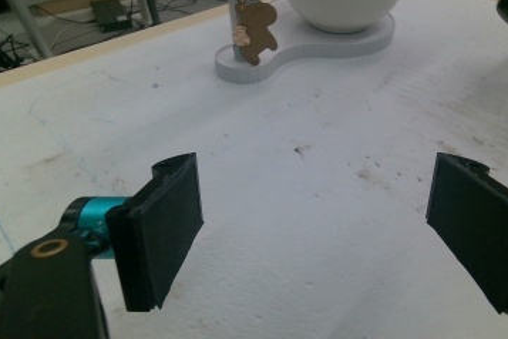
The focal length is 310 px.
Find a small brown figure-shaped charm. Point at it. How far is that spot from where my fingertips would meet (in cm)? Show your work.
Where the fingertips would meet: at (313, 188), depth ≈ 11.4 cm
Small brown figure-shaped charm: at (256, 13), depth ≈ 25.8 cm
Ahead = object depth - fingertip depth = 25.8 - 11.4 = 14.4 cm
Right of the fingertips ≈ -3.5 cm
Down from the fingertips ≈ -13.7 cm
Straight-line distance = √(ahead² + right² + down²) = √(14.4² + (-3.5)² + (-13.7)²) = 20.2 cm
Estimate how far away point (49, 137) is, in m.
0.233
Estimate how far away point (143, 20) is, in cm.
177.7
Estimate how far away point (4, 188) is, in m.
0.198
